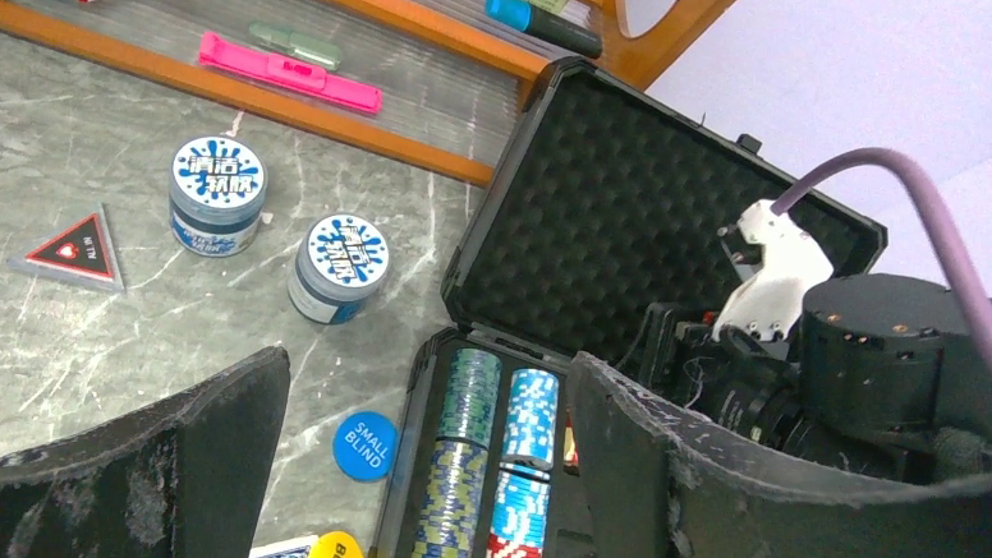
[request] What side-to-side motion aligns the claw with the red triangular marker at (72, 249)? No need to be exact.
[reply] 10 inches left
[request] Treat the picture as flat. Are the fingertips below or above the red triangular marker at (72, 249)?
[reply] below
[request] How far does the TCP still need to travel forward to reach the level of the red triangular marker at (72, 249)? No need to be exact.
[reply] around 7 inches
